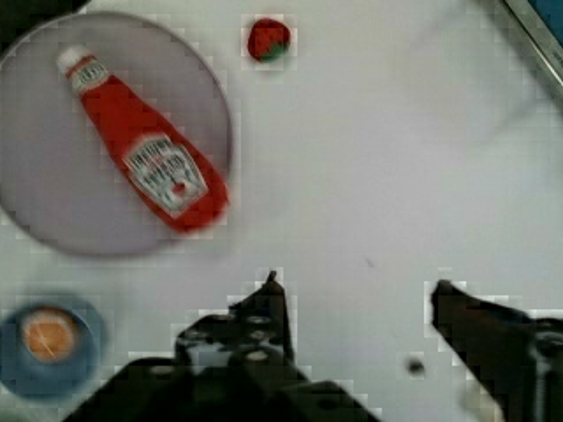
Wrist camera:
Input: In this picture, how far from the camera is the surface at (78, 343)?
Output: Approximately 0.529m.
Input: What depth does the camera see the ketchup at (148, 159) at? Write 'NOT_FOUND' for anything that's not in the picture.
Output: Approximately 0.485m.
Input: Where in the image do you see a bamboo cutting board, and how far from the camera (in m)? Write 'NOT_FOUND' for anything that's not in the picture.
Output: NOT_FOUND
